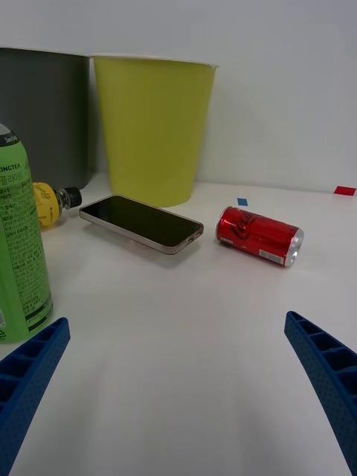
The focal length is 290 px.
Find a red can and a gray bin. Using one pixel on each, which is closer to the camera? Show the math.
Red can: pixel (282, 243), depth ≈ 35.7 cm
Gray bin: pixel (48, 105), depth ≈ 44.8 cm
Compare the depths: 35.7 < 44.8
Answer: red can
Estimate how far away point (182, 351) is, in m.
0.25
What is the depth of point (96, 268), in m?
0.35
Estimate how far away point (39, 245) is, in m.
0.23
